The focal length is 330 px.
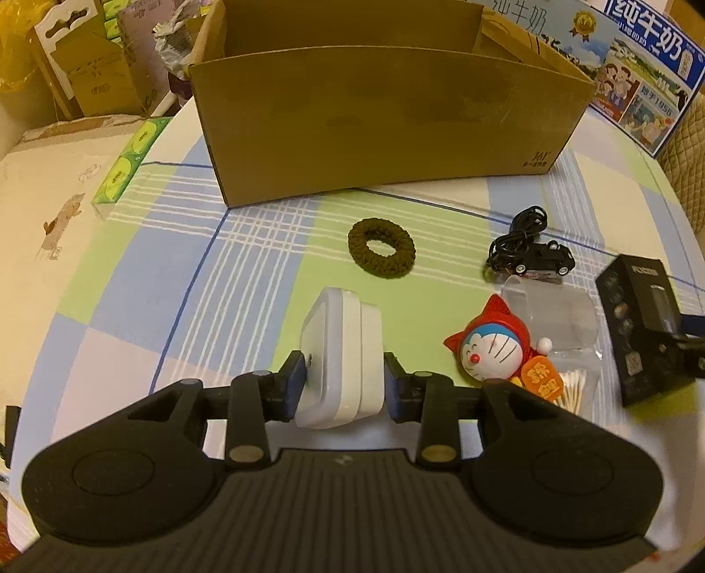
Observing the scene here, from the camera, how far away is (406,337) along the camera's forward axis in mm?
210

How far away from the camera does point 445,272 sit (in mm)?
237

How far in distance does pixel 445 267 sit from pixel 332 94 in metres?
0.146

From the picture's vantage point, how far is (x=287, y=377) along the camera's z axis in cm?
10.8

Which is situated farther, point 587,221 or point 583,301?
point 587,221

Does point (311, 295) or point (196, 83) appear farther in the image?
point (311, 295)

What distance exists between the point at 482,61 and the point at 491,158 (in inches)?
4.30

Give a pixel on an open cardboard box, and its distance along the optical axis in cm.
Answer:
[388,118], 20.6 cm

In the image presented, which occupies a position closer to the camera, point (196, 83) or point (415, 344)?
point (196, 83)

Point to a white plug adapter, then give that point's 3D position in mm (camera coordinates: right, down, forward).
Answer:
[338, 352], at (-3, 28, 128)

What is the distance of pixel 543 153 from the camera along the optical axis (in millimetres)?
273

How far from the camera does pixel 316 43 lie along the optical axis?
1.030 ft

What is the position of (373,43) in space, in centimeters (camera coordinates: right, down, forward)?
(3.4, -29.5, 32.9)

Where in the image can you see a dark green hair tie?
(382,252)

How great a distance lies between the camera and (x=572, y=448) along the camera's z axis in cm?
5.3

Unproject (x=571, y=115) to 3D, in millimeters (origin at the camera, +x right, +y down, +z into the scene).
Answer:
(213, -158, 227)

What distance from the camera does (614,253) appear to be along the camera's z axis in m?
0.265

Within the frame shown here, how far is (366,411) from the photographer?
0.413ft

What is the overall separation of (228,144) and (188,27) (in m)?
0.902

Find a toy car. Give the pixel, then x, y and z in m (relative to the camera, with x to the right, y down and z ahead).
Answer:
[528,254], at (0.141, -0.022, 0.228)

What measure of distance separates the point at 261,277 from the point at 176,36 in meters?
0.968
